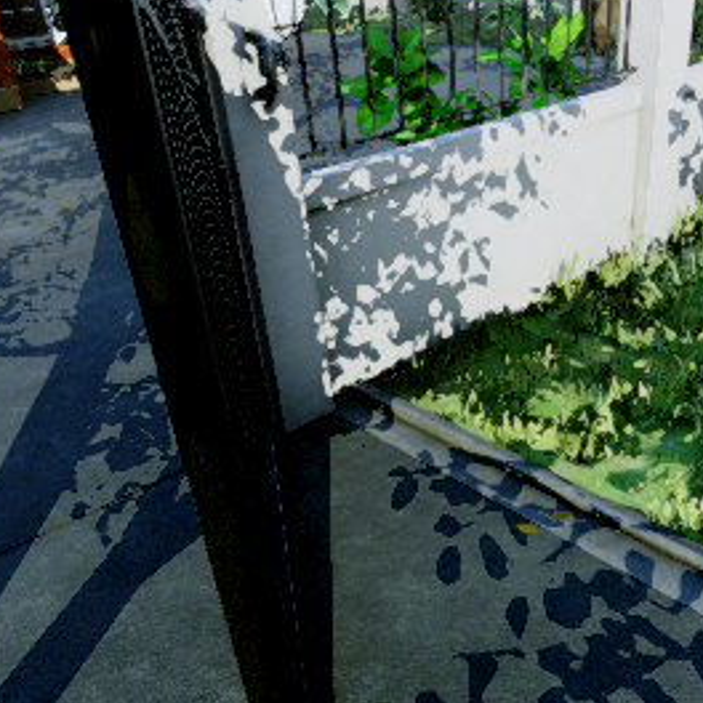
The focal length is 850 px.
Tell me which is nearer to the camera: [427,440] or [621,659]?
[621,659]

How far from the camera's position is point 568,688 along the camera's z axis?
9.48 feet

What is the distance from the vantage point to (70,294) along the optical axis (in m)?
7.10

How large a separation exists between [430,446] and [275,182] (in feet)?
5.01

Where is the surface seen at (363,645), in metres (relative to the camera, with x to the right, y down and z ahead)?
(0.05, 1.16, 3.22)

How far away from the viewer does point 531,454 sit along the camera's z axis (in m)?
4.39

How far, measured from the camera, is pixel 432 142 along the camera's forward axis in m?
5.12

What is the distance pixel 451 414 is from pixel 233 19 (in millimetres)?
2221

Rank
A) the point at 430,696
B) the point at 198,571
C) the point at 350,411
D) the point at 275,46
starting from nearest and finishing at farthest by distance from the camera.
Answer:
the point at 430,696 → the point at 198,571 → the point at 275,46 → the point at 350,411

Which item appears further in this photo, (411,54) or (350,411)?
(411,54)

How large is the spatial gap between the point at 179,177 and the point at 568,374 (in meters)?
3.51

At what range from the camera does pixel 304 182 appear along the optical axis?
181 inches

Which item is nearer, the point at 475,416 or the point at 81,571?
the point at 81,571

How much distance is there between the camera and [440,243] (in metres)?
5.32

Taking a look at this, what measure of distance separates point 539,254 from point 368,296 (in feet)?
4.90

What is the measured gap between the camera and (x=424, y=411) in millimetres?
4778

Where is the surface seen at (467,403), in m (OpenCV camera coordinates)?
(0.67, 0.31, 4.75)

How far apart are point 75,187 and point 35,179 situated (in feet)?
2.55

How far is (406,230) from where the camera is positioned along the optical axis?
512cm

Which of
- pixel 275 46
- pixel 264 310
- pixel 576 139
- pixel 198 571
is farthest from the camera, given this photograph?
pixel 576 139

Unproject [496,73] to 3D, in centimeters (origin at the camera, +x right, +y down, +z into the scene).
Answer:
(240, -431, 1435)

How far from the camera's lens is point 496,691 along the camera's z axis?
292 cm

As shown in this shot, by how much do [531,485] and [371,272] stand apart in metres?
1.63
